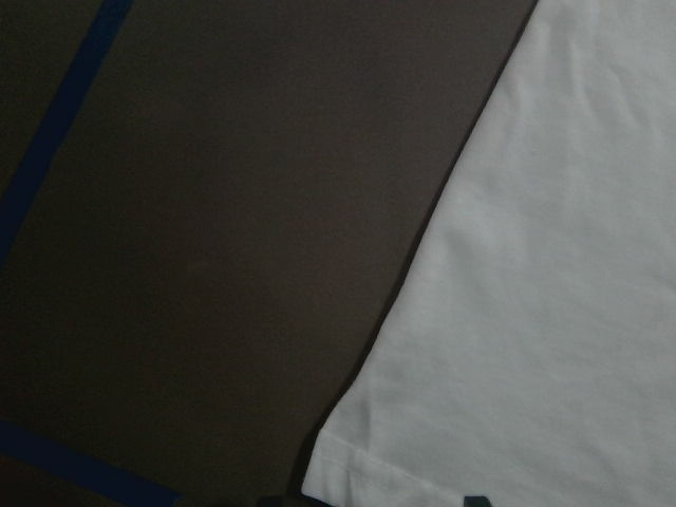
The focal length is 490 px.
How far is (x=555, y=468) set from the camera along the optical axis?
16.9 cm

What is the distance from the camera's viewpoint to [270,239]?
6.86 inches

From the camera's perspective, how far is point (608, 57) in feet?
0.606

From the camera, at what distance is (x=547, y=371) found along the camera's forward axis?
0.173 meters

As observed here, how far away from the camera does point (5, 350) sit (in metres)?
0.167

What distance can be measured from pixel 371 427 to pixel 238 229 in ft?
0.271

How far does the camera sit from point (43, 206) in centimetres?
17.2

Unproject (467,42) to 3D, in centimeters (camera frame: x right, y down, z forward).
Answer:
(4.8, -8.0, 18.4)

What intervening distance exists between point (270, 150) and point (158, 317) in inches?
2.78

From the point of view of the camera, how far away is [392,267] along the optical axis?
6.89 inches

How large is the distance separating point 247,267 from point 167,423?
0.059m

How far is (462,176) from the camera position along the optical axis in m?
0.178

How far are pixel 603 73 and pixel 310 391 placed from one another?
0.160m

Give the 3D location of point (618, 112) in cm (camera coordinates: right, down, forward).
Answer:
(10.4, -5.4, 18.3)

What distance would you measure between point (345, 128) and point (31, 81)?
0.377ft

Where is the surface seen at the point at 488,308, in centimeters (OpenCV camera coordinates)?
(5.3, 1.9, 17.4)

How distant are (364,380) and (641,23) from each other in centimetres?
17.1

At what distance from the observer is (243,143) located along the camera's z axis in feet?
0.582
